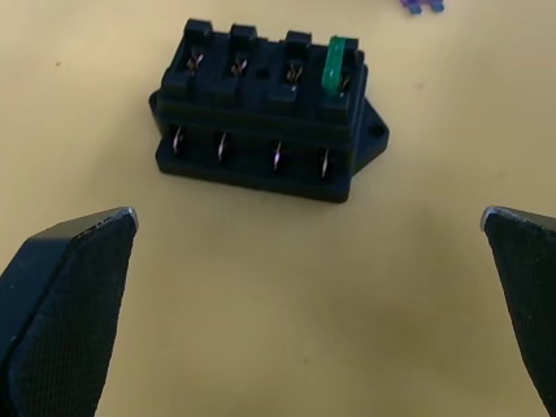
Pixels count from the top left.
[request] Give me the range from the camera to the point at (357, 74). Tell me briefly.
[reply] Looks like 6.2 inches.
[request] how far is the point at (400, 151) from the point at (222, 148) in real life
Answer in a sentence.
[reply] The distance is about 2.5 inches.
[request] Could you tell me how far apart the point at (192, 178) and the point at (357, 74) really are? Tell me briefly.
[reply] Straight line: 2.5 inches.
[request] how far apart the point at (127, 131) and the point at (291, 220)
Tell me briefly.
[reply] 2.7 inches
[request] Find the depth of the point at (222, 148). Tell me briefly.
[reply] About 6.4 inches from the camera.
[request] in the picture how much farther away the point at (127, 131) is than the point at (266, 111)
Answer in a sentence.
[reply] The gap is 1.3 inches.
